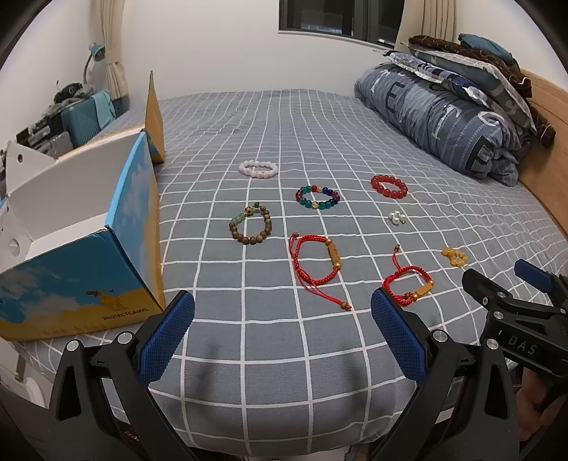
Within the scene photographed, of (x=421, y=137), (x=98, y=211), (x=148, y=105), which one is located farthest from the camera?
(x=421, y=137)

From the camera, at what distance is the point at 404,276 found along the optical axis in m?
0.218

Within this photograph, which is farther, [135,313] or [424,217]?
[424,217]

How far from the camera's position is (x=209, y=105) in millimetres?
889

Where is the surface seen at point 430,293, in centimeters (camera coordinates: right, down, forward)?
(16.2, 6.7, 19.2)

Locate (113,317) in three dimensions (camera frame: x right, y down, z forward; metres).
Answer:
(-0.156, 0.078, 0.145)

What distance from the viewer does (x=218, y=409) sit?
11.6 centimetres

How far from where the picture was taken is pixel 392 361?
0.141 m

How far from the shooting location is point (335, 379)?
0.443 ft

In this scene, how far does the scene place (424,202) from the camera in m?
0.339

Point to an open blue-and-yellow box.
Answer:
(82, 245)

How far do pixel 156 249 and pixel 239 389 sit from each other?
0.572 feet

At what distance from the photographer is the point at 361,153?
51.3 cm

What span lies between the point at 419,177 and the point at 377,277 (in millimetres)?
337

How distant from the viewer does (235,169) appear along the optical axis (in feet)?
1.310

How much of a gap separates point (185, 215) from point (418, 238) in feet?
1.089

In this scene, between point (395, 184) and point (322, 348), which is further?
point (395, 184)

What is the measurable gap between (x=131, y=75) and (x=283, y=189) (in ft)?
4.572
